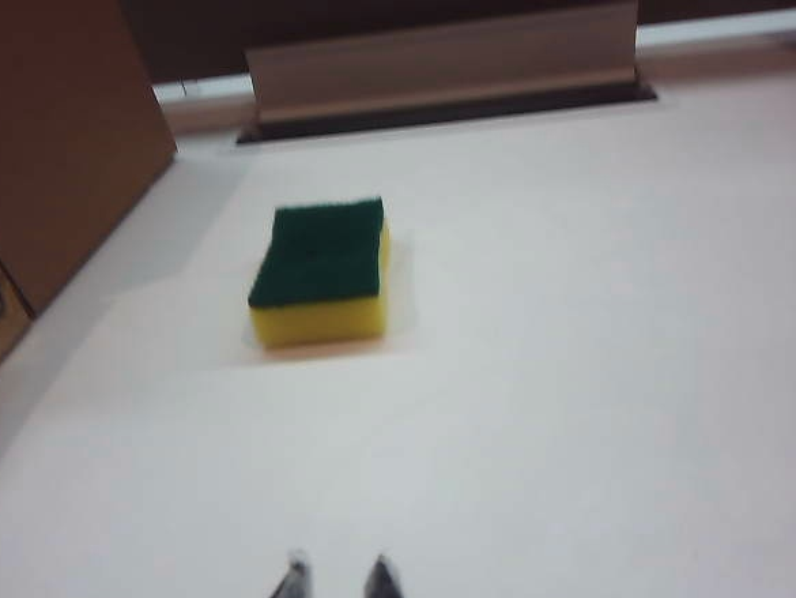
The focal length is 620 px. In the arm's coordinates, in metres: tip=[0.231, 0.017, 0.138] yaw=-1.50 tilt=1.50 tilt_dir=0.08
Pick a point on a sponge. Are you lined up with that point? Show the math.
Sponge: pixel (319, 273)
Where the gripper would land, going straight down: below the image
Error right in the image ~ -0.051 m
Error up in the image ~ 0.232 m
Image right, in the arm's axes = (cos(yaw), sin(yaw)) = (cos(-1.50), sin(-1.50)) = (0.071, -0.997)
Image up, in the arm's axes = (-sin(yaw), cos(yaw)) = (0.997, 0.071)
Move = error right * image right + error up * image up = -0.051 * (0.071, -0.997) + 0.232 * (0.997, 0.071) = (0.228, 0.067) m
Goal = tip + move = (0.231, 0.017) + (0.228, 0.067) = (0.459, 0.084) m
Distance to move = sqrt(0.228**2 + 0.067**2) = 0.238 m
Lined up (within 0.02 m)? 0.238 >= 0.02, so no
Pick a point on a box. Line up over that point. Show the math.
Box: pixel (53, 135)
Where the gripper would land, going straight down: below the image
Error right in the image ~ -0.230 m
Error up in the image ~ 0.342 m
Image right, in the arm's axes = (cos(yaw), sin(yaw)) = (cos(-1.50), sin(-1.50)) = (0.071, -0.997)
Image up, in the arm's axes = (-sin(yaw), cos(yaw)) = (0.997, 0.071)
Move = error right * image right + error up * image up = -0.230 * (0.071, -0.997) + 0.342 * (0.997, 0.071) = (0.325, 0.254) m
Goal = tip + move = (0.231, 0.017) + (0.325, 0.254) = (0.556, 0.271) m
Distance to move = sqrt(0.325**2 + 0.254**2) = 0.412 m
Lined up before moving (within 0.02 m)? 0.412 >= 0.02, so no
